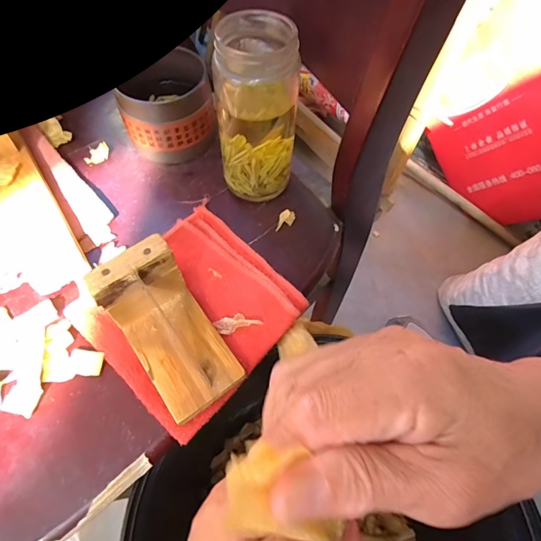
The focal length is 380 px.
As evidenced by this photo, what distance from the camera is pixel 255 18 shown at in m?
0.286

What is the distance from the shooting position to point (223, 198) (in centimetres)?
39.1

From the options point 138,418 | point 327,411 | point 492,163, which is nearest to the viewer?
point 327,411

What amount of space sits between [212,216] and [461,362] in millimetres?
280

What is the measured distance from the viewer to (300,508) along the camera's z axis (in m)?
0.116

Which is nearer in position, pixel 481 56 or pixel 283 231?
pixel 283 231

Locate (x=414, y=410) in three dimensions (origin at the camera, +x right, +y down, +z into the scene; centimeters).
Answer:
(4.9, 4.7, 12.9)

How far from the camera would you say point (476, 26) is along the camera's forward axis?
64.1cm

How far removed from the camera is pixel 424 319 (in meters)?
0.806

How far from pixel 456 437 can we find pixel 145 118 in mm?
364

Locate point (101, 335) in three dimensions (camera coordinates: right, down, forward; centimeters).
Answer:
(-13.7, 5.3, 30.9)

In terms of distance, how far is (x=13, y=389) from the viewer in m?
0.293

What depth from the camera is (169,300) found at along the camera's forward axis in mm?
312

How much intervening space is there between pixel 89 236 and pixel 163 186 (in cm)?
9.1

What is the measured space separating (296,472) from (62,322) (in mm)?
272

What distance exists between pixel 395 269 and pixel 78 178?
683 millimetres

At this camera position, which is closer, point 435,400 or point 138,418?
point 435,400

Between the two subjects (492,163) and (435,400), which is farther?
(492,163)

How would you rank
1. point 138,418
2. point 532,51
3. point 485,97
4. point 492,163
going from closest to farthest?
point 138,418 → point 532,51 → point 485,97 → point 492,163

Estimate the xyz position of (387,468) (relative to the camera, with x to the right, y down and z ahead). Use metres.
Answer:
(0.039, 0.066, 0.128)

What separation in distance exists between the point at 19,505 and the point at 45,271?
18.0cm

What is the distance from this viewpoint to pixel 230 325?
0.317m

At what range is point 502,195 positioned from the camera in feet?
2.731
